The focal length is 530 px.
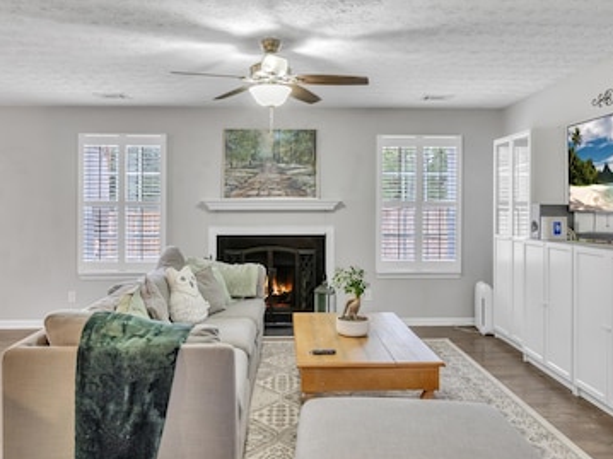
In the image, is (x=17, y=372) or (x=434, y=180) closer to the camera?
(x=17, y=372)

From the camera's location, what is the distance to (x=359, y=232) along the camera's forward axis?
20.0 ft

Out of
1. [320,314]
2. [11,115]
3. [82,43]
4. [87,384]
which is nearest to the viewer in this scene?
[87,384]

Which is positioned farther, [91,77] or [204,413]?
[91,77]

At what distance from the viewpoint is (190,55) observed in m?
3.87

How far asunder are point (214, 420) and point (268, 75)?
6.73 ft

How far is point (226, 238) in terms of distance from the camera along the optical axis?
5976 mm

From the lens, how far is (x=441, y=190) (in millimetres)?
6122

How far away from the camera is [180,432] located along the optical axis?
2330mm

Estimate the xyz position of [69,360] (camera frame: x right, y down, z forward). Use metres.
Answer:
(-1.03, 0.57, 2.31)

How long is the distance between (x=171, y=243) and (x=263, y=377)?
237 centimetres

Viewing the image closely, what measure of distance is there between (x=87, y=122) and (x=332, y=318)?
3.62 meters

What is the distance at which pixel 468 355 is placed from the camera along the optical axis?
16.0 feet

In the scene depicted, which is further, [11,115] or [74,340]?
[11,115]

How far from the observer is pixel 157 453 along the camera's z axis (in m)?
2.32

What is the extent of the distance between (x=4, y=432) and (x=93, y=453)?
0.40 m

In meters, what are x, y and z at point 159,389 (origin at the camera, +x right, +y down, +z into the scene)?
(-0.63, 0.69, 2.30)

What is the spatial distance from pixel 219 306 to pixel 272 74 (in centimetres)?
203

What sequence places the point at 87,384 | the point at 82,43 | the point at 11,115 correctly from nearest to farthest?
the point at 87,384
the point at 82,43
the point at 11,115

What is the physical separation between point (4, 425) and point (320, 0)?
2.56 metres

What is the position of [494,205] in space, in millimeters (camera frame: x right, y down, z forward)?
(1992, -260, 5680)

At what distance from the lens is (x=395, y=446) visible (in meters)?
1.84

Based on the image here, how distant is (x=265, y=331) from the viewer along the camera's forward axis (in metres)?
5.87
